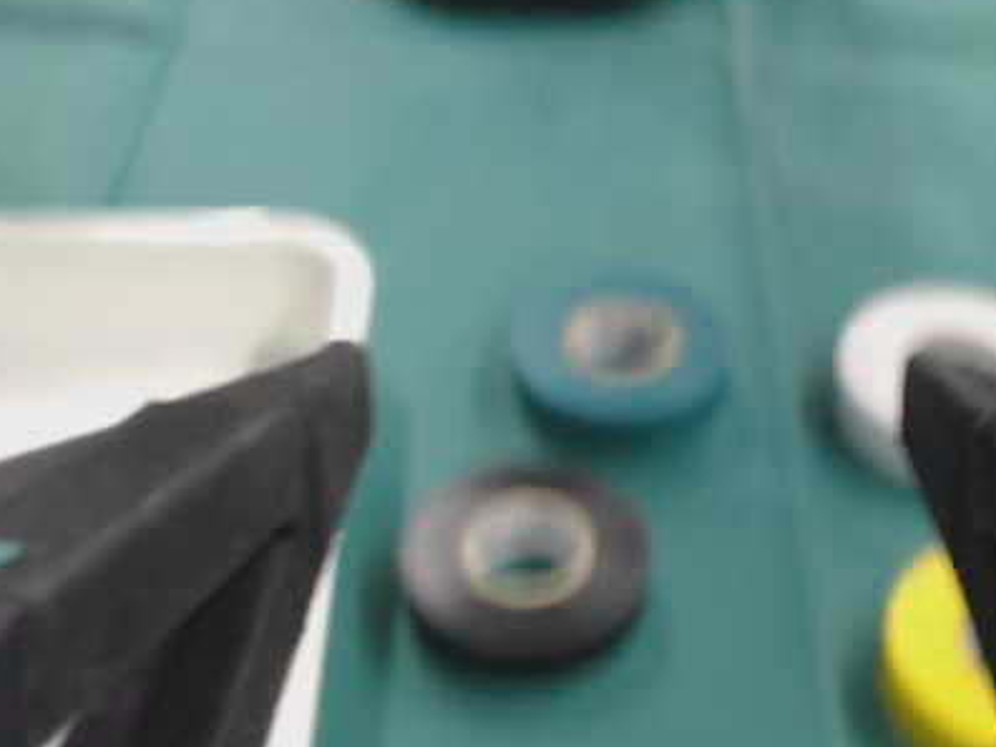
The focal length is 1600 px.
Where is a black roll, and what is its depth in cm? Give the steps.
Location: (431, 564)
Opposite edges: (398, 569), (647, 569)
Size in the image = 647 - 398 = 249 px
Physical size ~ 7.0 cm
Distance from the camera = focal length * physical size / size in the image = 1600 * 7.0 / 249 = 45.0 cm
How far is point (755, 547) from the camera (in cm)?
47.6
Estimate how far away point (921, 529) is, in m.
0.485
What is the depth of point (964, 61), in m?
0.724
